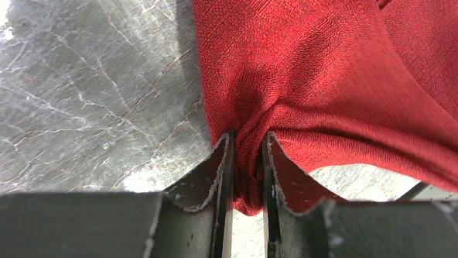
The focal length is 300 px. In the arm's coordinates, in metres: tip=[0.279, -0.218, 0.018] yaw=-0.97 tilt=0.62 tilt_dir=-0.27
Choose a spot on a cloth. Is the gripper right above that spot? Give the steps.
Cloth: pixel (346, 25)
Where the gripper would land: (248, 138)
Offset right in the picture ≈ 0.061 m
Offset up in the picture ≈ 0.047 m
Picture right, in the arm's axes = (cos(yaw), sin(yaw)) = (cos(-0.97), sin(-0.97)) = (0.565, -0.825)
Picture up, in the arm's axes = (-sin(yaw), cos(yaw)) = (0.825, 0.565)
Move = offset right * picture right + offset up * picture up = 0.061 * (0.565, -0.825) + 0.047 * (0.825, 0.565) = (0.073, -0.024) m
Target = tip + move = (0.279, -0.218) + (0.073, -0.024) = (0.352, -0.242) m
Length of the move = sqrt(0.073^2 + (-0.024)^2) = 0.077 m
Lined up (within 0.02 m)? 0.077 >= 0.02, so no
